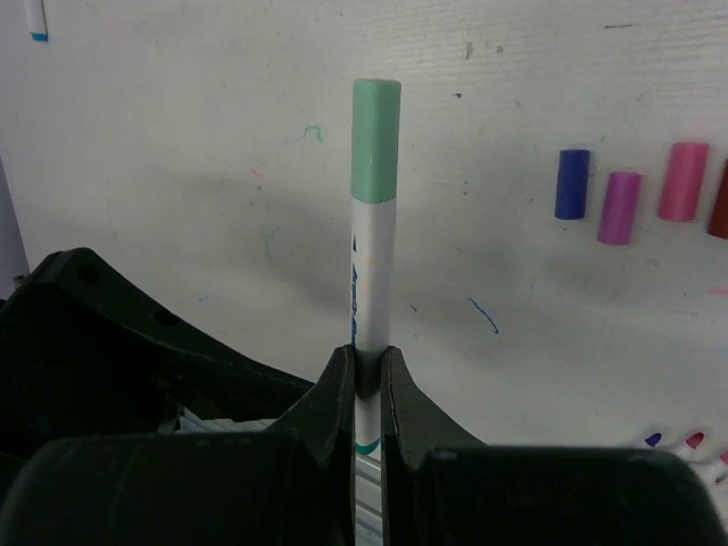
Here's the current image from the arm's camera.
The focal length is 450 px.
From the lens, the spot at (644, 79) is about 18 centimeters away.
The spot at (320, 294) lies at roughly 31 centimeters from the camera.
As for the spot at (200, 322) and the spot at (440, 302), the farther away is the spot at (200, 322).
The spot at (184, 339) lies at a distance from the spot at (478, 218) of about 15 centimeters.
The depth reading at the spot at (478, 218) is 23 centimeters.
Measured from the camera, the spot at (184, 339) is 18 centimeters away.
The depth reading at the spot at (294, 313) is 33 centimeters.
